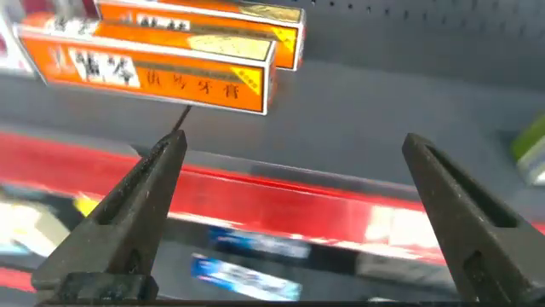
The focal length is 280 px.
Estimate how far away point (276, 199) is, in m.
0.20
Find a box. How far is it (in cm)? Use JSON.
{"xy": [258, 20], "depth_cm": 25.4}
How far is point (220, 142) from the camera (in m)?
0.21
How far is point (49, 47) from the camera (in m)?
0.22
